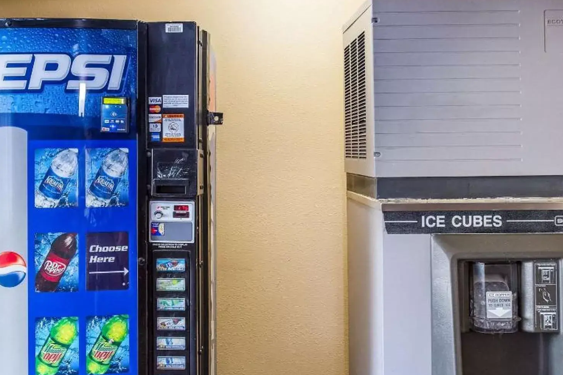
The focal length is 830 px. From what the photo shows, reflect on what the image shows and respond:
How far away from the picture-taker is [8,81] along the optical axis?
2179 millimetres

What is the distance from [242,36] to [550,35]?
4.67ft

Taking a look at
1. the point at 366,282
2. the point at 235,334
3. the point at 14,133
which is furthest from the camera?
the point at 235,334

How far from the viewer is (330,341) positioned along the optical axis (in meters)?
3.51

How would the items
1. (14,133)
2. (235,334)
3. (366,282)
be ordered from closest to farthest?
1. (14,133)
2. (366,282)
3. (235,334)

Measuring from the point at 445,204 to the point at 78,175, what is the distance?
3.36 feet

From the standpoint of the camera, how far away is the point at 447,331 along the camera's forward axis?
2.33m

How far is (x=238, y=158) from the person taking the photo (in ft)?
11.5

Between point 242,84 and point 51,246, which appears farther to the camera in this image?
point 242,84

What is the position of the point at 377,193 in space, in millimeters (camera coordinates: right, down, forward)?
(283, 20, 2488)

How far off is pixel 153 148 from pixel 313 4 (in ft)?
4.83

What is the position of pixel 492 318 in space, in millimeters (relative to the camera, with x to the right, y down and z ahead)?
(581, 364, 2321)

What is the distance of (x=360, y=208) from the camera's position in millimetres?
2814

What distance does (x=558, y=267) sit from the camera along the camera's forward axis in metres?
2.34

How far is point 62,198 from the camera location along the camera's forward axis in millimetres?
2193

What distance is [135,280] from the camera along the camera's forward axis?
7.40ft

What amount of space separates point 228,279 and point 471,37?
1.54 metres

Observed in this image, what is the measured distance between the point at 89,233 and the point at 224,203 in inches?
51.8

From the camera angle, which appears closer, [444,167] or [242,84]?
[444,167]

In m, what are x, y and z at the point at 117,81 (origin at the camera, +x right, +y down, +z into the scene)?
(-0.44, -0.29, 2.22)

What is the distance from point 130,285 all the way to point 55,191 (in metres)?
0.33

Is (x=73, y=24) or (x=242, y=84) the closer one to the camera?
(x=73, y=24)

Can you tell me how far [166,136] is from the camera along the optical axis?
7.49 feet
